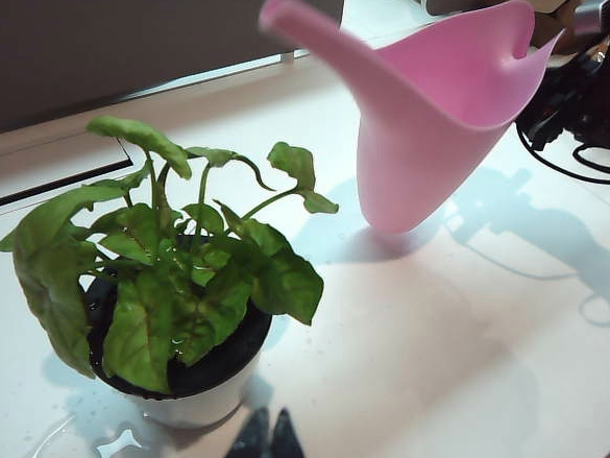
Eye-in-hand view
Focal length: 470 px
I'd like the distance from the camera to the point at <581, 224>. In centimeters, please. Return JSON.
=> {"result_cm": 61.0}
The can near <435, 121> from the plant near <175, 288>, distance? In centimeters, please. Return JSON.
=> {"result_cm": 23.5}
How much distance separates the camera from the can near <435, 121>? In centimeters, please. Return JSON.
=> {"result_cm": 36.9}
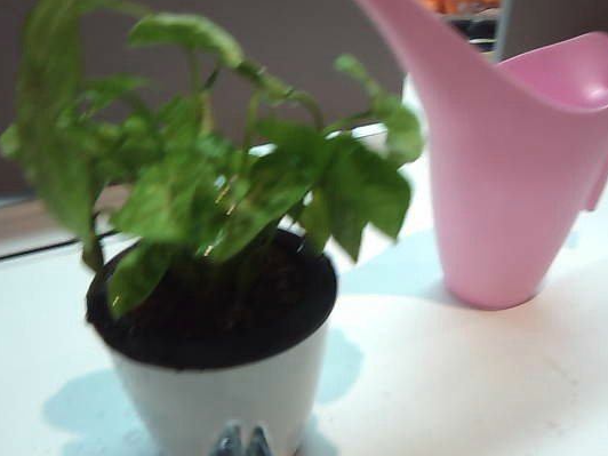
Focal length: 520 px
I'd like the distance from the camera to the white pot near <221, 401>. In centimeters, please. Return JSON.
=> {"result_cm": 24.3}
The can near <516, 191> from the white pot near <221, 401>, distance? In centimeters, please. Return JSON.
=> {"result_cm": 26.5}
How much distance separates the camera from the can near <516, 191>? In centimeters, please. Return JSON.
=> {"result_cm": 38.6}
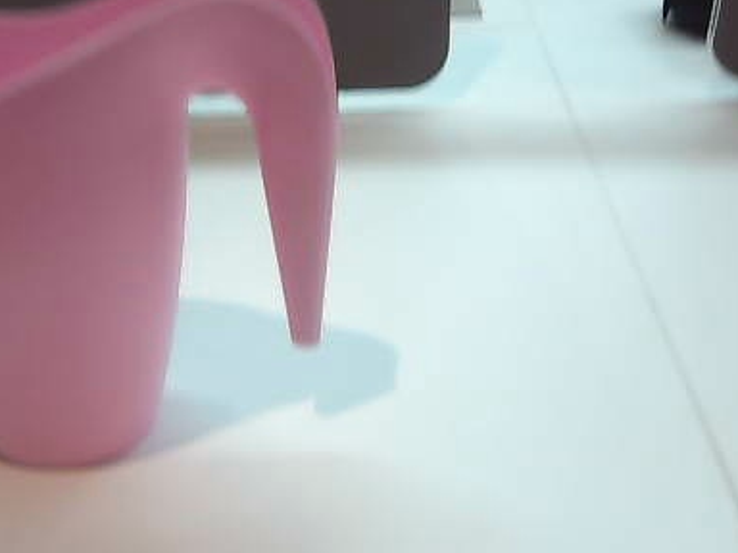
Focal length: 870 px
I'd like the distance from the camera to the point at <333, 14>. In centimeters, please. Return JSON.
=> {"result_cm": 70.6}
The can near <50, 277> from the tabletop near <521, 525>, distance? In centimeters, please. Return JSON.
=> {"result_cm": 21.2}
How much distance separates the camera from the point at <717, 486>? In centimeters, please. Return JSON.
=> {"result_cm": 38.2}
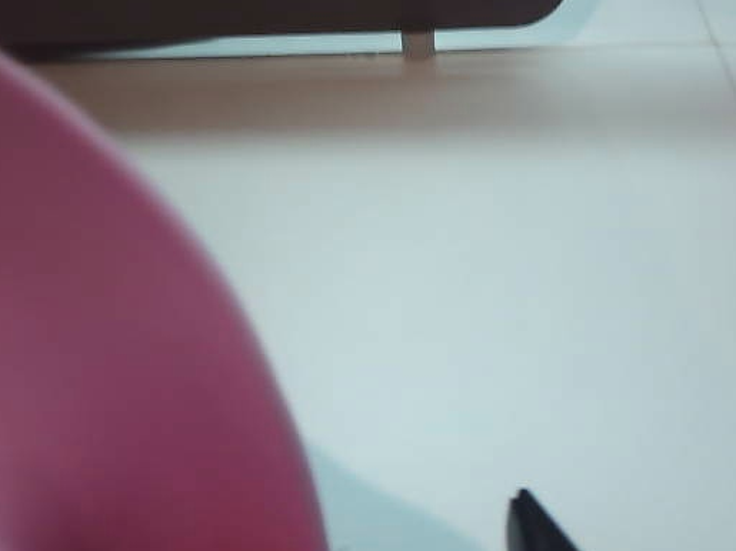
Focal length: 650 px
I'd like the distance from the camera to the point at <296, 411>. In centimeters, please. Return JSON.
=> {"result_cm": 27.7}
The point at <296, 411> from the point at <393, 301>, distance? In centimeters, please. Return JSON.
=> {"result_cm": 7.1}
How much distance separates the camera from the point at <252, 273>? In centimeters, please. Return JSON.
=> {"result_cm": 33.8}
